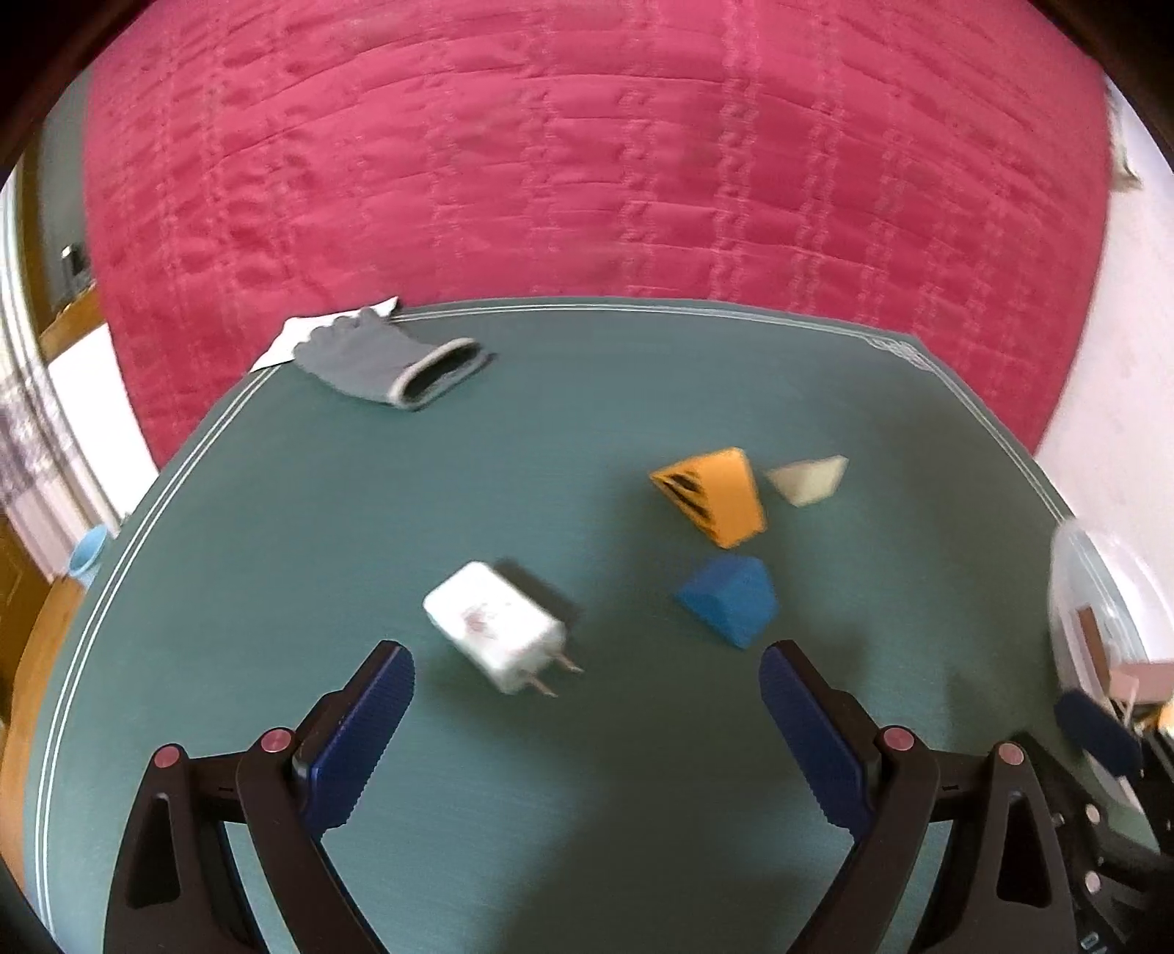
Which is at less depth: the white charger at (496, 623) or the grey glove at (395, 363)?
the white charger

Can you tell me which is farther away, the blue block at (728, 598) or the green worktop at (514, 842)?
the blue block

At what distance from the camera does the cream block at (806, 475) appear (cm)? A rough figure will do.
approx. 21 centimetres

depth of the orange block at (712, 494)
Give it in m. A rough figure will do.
approx. 0.20 metres

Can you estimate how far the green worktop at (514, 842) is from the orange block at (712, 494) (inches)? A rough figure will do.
approx. 6 inches

